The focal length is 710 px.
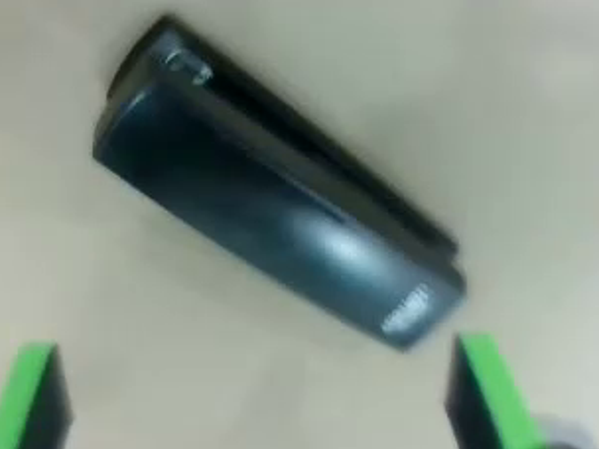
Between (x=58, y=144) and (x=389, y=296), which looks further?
(x=58, y=144)

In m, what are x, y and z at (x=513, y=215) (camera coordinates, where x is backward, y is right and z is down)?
(-0.228, 0.070, -0.002)

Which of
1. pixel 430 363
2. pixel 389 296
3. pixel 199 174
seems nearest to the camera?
pixel 199 174

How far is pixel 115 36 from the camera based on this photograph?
20.4cm

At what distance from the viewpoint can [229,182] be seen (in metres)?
0.173

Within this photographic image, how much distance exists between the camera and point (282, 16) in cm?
20.2

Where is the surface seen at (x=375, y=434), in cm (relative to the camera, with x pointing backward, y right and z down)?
(-26.7, 3.0, 8.1)

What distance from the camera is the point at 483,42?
204 millimetres

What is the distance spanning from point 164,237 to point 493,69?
11.8 cm

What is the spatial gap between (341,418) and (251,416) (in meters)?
0.034

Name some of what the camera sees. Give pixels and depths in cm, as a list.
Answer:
- stapler (278, 195): 17.6 cm

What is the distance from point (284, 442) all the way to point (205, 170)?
0.139 m

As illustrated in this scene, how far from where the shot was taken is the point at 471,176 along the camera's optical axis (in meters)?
0.222

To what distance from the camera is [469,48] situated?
0.205 metres

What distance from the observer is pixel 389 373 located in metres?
0.255

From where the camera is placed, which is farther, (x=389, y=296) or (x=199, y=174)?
(x=389, y=296)

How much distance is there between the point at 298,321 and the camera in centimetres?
24.6
